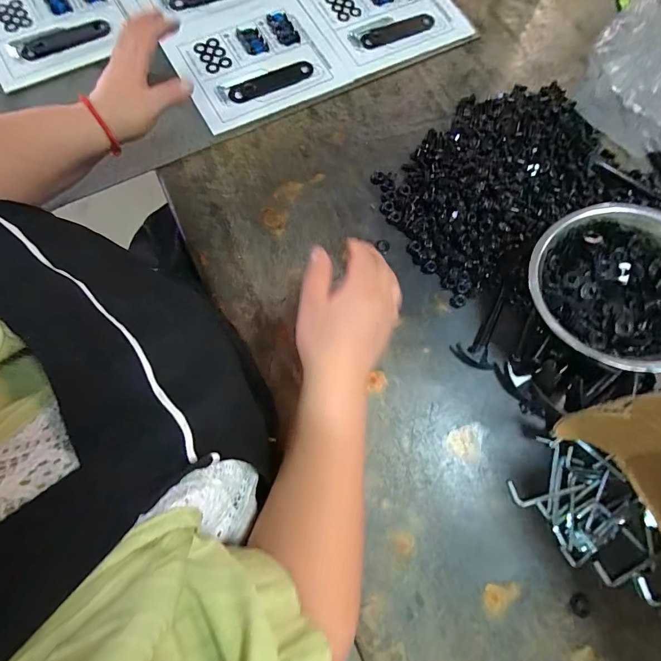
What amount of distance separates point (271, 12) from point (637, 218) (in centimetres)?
58.1

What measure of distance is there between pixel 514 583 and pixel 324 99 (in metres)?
0.654

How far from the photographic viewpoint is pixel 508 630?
380 mm

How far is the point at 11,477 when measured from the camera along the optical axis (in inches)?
5.99

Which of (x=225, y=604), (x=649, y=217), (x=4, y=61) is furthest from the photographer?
(x=4, y=61)

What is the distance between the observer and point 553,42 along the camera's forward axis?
2.087 ft

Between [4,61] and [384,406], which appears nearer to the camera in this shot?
[384,406]

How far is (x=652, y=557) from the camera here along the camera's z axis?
402 millimetres

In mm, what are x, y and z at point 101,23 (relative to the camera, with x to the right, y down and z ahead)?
(-335, -450, 553)

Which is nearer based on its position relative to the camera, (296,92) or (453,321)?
(453,321)

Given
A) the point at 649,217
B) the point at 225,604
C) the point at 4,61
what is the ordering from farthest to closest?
1. the point at 4,61
2. the point at 649,217
3. the point at 225,604

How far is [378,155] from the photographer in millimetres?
536

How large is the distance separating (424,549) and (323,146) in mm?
525

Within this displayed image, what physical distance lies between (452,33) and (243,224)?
0.466m

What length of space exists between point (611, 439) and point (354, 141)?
0.486 metres

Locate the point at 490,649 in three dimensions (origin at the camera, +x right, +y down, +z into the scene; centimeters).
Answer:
(15.9, 31.7, 37.5)

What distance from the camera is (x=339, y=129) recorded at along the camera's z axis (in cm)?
55.0

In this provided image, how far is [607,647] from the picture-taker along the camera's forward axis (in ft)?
1.246

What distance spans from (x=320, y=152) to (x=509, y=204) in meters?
0.264

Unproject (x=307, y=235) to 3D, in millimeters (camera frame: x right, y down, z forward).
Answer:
(-30, -125, 495)

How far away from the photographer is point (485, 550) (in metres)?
0.400

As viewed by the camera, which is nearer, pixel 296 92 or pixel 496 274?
pixel 496 274

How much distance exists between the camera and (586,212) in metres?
0.430
